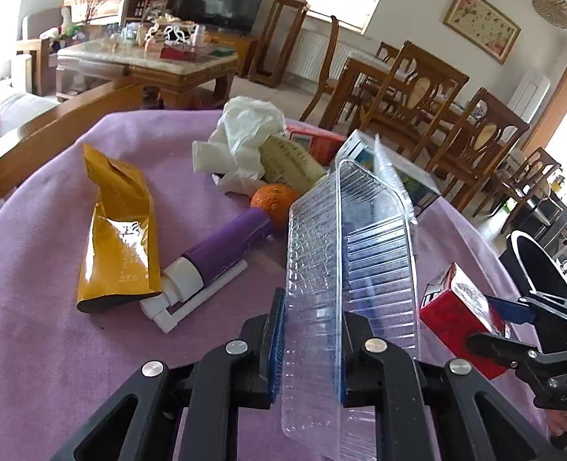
1. Is the point at 244,150 more in the foreground than the point at 114,94? Return a boolean.
true
2. Is the point at 216,60 more in the foreground than the point at 394,301? Return a boolean.
false
3. Is the point at 365,109 more in the foreground than the point at 146,277? Return a boolean.
false
4. What's the straight distance from the point at 216,60 over to the point at 114,94? Give it in metres. No need to be exact. Reply in plain English.
A straight line from the point at 216,60 to the point at 114,94 would be 1.20 meters long.
5. What's the distance to the point at 338,222 from the camera position? Give it in metres. No need to be exact. Reply in plain English.
Looking through the camera, the point at 338,222 is about 0.11 meters away.
6. In three-dimensional space, how far apart are the point at 394,301 and the point at 365,109? Give it in metres. No need to be exact. Reply in plain English.
The straight-line distance between the point at 394,301 and the point at 365,109 is 1.83 meters.
